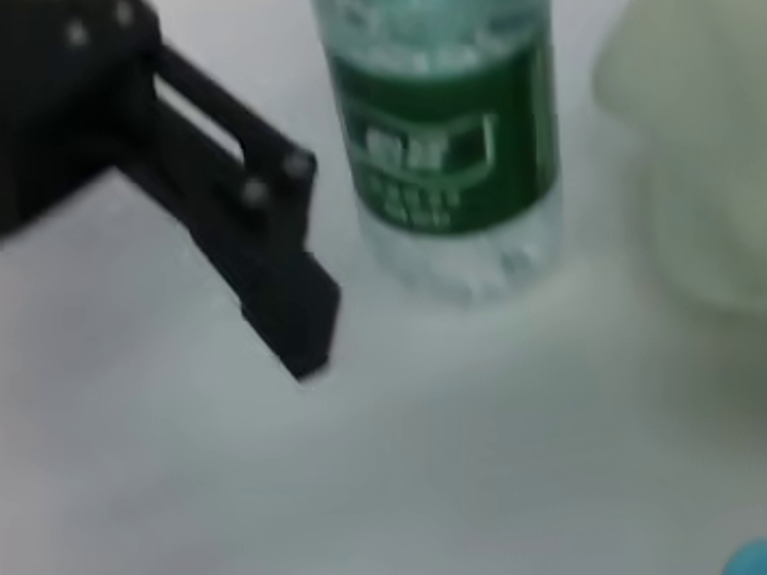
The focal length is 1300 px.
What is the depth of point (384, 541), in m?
0.328
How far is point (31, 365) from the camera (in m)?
0.375
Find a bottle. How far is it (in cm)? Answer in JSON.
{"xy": [447, 76], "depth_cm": 31.3}
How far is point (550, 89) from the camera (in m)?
0.343
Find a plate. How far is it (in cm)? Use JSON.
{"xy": [744, 119], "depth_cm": 39.1}
